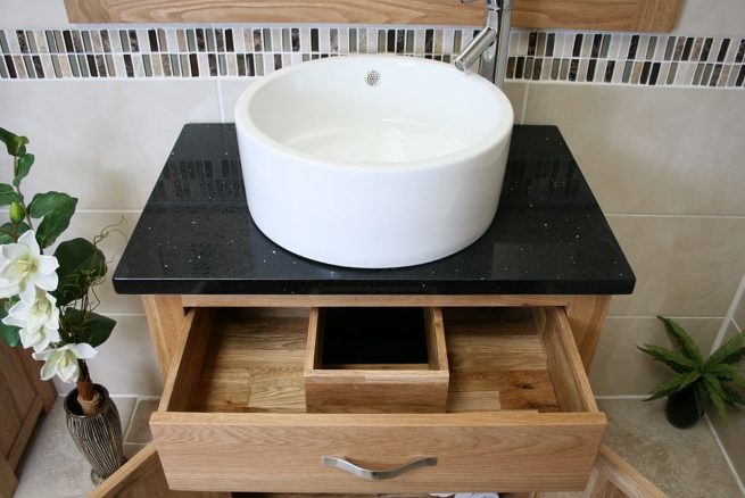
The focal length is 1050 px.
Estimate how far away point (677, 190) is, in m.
2.165
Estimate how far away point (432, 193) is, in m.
1.575
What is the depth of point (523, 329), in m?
1.921
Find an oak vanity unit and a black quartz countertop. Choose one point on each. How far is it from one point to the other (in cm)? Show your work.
Oak vanity unit: pixel (414, 379), depth ≈ 163.2 cm
Black quartz countertop: pixel (246, 260), depth ≈ 166.5 cm
Difference across the image ≈ 32.4 cm
Depth difference = 166.5 - 163.2 = 3.3 cm
Distance = √(difference across the image² + depth difference²) = √(32.4² + 3.3²) = 32.6 cm
